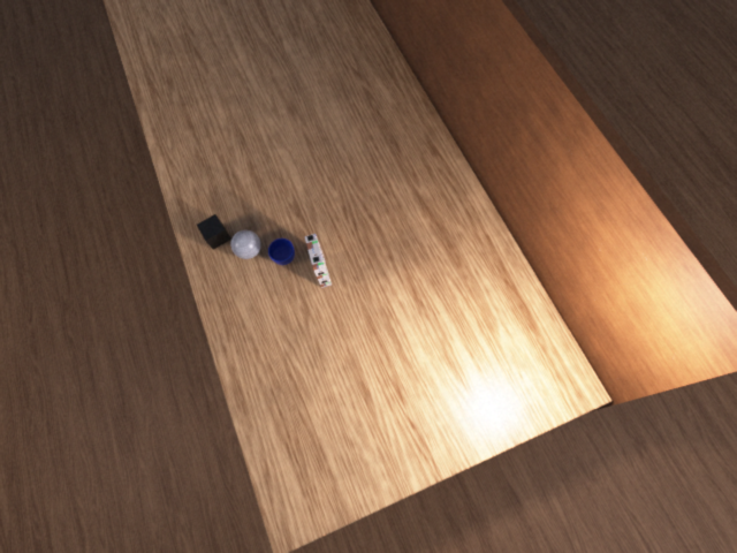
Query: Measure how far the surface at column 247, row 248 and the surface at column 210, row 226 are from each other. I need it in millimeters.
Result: 112 millimeters
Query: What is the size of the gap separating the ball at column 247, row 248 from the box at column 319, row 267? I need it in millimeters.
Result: 121 millimeters
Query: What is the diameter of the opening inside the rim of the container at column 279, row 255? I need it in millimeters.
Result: 55 millimeters
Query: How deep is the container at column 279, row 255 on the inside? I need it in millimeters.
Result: 27 millimeters
